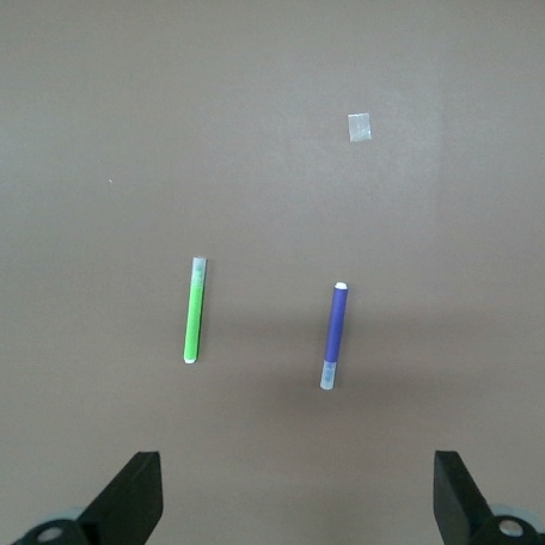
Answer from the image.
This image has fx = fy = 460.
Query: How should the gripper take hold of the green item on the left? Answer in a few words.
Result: Gently, across its middle
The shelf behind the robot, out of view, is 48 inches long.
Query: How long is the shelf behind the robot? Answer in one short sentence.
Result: The shelf is 48 inches long.
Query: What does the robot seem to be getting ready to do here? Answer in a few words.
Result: Pick up an object
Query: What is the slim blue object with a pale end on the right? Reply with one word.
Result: Marker
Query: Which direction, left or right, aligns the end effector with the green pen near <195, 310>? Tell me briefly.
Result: My answer: left.
